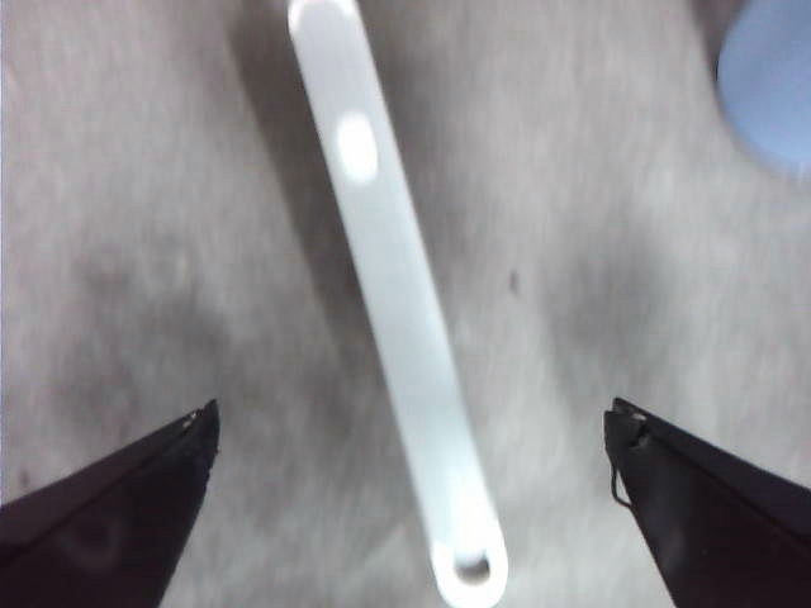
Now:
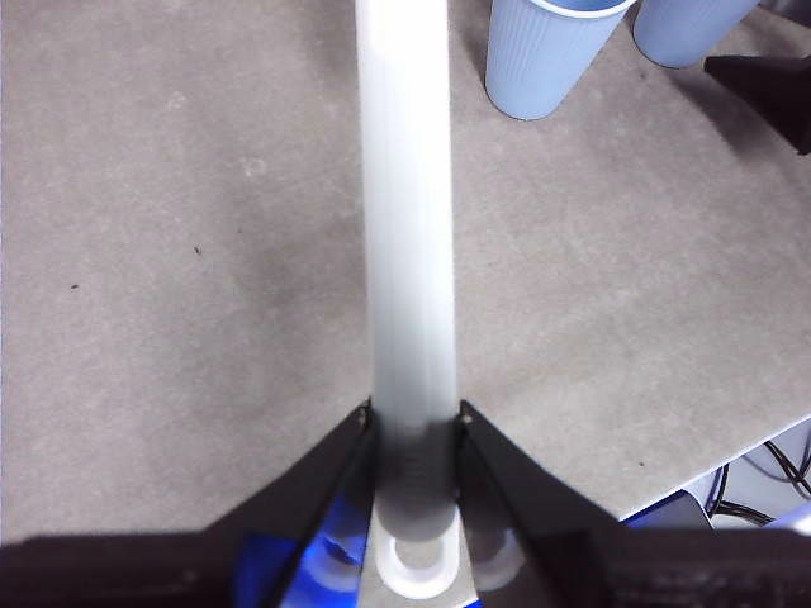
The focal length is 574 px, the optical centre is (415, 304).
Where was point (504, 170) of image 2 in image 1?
[736, 307]
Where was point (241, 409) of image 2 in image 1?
out of view
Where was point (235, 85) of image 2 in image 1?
[131, 51]
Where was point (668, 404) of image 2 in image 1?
out of view
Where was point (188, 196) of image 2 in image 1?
[12, 336]
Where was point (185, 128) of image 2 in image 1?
[14, 159]
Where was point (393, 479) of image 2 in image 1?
moved
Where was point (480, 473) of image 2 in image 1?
on the gripper
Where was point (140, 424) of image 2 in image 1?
out of view
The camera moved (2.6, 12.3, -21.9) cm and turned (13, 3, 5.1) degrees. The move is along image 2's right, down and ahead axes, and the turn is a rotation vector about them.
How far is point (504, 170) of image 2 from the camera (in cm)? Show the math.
In image 1: (736, 307)
Lens distortion: small
With the camera's turn undone = (736, 307) rotated by (-13, -3, -5.1) degrees = (709, 410)
Shift in y = 410 - 170 = 240 px
Pixels from centre = 410 - 304 = 106 px
Depth = (focal length * move down - pixels from centre * move ahead) / shift = (574 * 12.3 - 106 * (-21.9)) / 240 = (7060.2 - (-2321.4)) / 240 = 9381.6 / 240 = 39.1 cm
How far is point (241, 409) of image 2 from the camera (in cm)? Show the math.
In image 1: out of view, so can't triangulate
Depth by eye ≈ 32.8 cm
